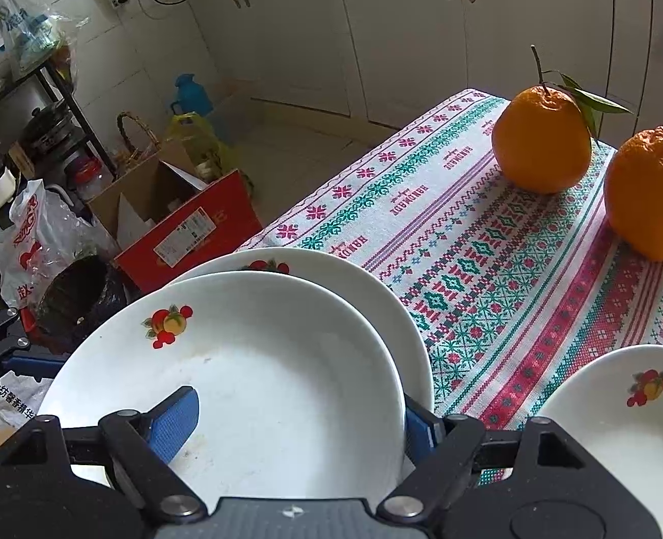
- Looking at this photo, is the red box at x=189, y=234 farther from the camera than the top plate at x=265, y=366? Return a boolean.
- True
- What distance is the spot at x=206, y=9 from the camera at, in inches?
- 50.3 in from the camera.
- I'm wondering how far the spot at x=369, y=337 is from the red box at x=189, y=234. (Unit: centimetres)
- That's roughly 66.9 cm.
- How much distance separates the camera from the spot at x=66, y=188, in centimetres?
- About 113.4 cm.
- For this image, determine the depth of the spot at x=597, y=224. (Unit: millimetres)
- I'd estimate 233 mm.
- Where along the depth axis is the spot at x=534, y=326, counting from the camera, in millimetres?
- 195 mm, roughly.
